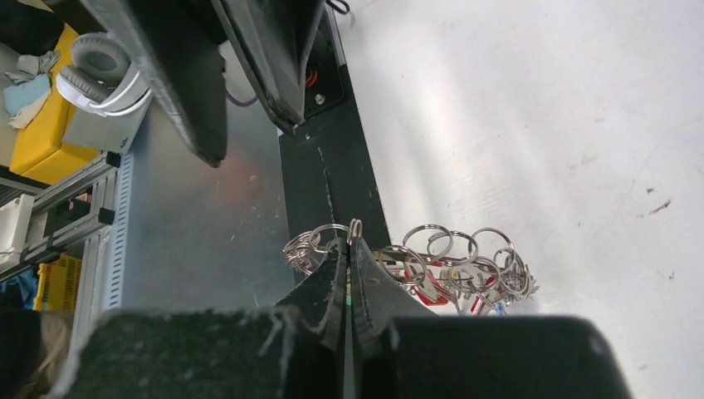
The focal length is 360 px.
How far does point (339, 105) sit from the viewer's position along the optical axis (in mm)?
487

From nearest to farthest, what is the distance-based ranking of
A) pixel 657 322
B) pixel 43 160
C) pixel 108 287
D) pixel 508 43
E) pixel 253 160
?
pixel 657 322 < pixel 508 43 < pixel 253 160 < pixel 108 287 < pixel 43 160

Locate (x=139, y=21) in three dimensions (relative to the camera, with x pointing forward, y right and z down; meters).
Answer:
(0.109, -0.066, -0.056)

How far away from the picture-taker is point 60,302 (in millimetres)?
1948

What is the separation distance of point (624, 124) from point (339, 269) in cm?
34.5

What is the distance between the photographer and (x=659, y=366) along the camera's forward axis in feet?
0.86

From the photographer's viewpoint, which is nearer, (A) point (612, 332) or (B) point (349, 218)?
(A) point (612, 332)

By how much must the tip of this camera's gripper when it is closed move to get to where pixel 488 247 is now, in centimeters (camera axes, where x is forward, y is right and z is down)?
(19.3, 13.1, 2.5)

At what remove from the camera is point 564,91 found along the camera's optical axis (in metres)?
0.36

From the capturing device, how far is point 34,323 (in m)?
0.74

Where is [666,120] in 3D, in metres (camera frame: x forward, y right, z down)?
(0.310, 0.274, -0.071)

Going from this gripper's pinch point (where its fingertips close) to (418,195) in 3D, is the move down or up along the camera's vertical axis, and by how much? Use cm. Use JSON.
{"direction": "up", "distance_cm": 2.5}

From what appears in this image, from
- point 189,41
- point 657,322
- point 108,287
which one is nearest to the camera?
point 189,41

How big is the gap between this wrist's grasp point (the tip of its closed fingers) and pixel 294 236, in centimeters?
31.2

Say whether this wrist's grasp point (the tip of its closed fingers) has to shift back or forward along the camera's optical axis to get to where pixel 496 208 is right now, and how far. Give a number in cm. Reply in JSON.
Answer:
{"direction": "forward", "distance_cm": 20.1}

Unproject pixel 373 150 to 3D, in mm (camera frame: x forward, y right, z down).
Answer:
(438, 25, -63)

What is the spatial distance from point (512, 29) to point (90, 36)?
2.532 ft

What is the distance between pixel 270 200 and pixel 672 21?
47.2cm

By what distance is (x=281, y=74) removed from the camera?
113 mm

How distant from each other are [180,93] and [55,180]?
276.1 cm

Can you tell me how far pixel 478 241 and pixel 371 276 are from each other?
275 mm

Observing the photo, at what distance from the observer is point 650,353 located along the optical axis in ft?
0.87

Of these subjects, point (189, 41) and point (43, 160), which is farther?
point (43, 160)

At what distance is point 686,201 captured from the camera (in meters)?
0.28

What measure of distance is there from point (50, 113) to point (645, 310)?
2.79m

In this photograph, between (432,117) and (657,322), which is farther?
(432,117)

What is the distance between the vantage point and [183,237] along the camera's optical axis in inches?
21.55
